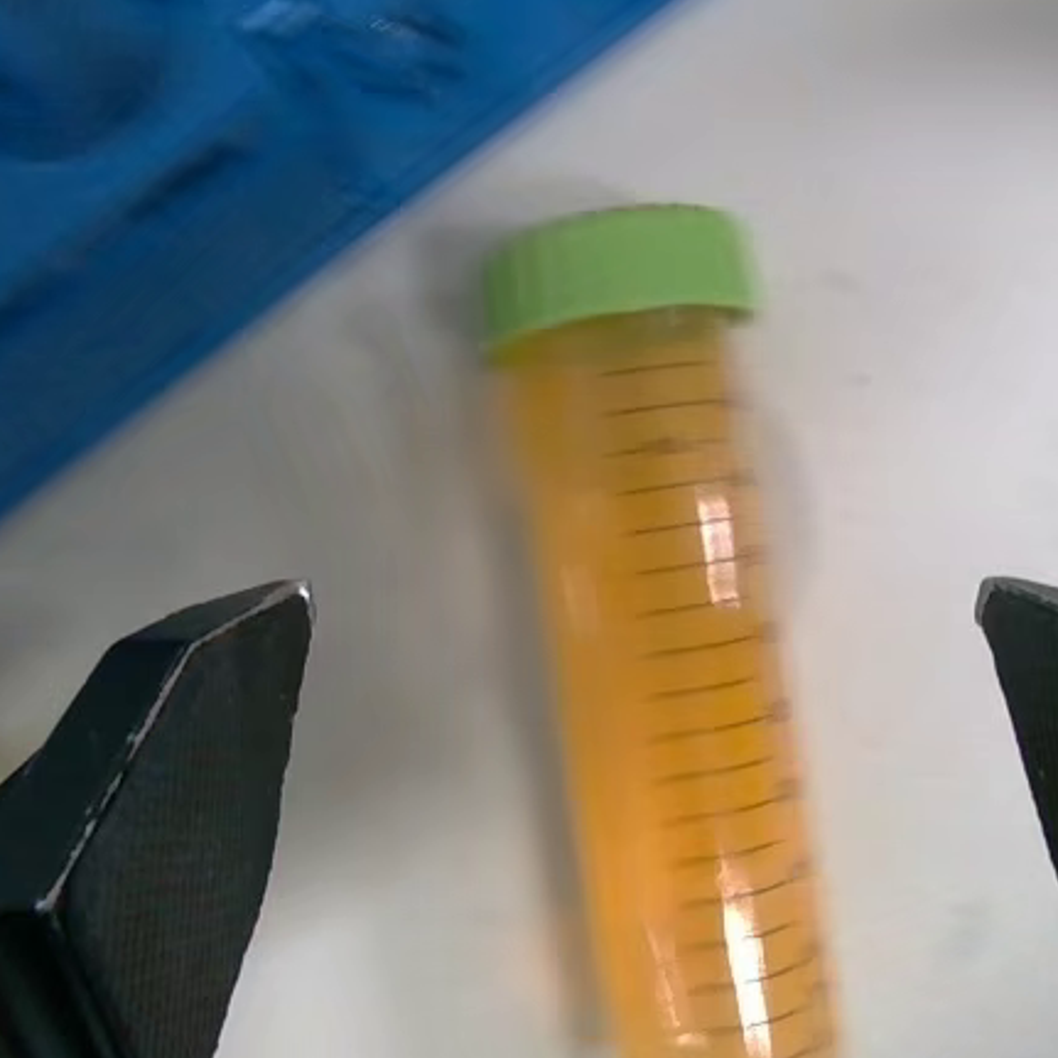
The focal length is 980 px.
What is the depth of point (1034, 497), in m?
0.145
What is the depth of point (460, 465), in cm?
14.2
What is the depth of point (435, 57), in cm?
12.4
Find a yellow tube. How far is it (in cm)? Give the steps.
Location: (671, 673)
Opposite edges: (550, 669), (782, 643)
Apparent size = √((782 - 550)² + (669 - 643)²) = 233 px
Physical size ≈ 3.2 cm
Depth = focal length × physical size / apparent size = 980 × 3.2 / 233 = 13.5 cm
